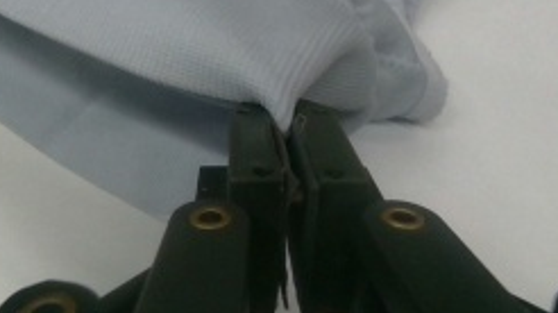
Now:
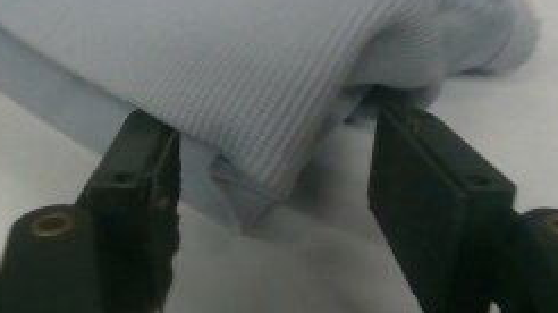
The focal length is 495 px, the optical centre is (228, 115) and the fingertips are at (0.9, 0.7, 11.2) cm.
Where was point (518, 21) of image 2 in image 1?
[431, 78]
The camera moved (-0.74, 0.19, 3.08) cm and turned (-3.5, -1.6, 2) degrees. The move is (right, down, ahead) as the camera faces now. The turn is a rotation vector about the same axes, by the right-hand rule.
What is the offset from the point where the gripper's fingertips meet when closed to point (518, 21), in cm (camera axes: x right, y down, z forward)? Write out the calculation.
Same point in image 1: (431, 78)
Lens distortion: small
Without the rotation = (431, 78) rotated by (3.5, 1.6, -2) degrees = (447, 39)
Disparity in x = 447 - 518 = -71 px
Pixels from centre = 447 - 228 = 219 px
Depth = (focal length × move right - pixels from centre × move ahead) / disparity = (495 × (-0.74) - 219 × 3.08) / (-71) = (-366.3 - 674.52) / (-71) = -1040.82 / (-71) = 14.7 cm
Right of the camera = (x - centre x) × depth / focal length = (518 - 228) × 14.7 / 495 = 8.6 cm
Down from the camera = (y - centre y) × depth / focal length = (21 - 115) × 14.7 / 495 = -2.8 cm
From the fingertips = (right, down, depth) - fingertips = (8.6, -2.8, 14.7) - (0.9, 0.7, 11.2) = (7.7, -3.5, 3.5) cm
Between the fingers? no
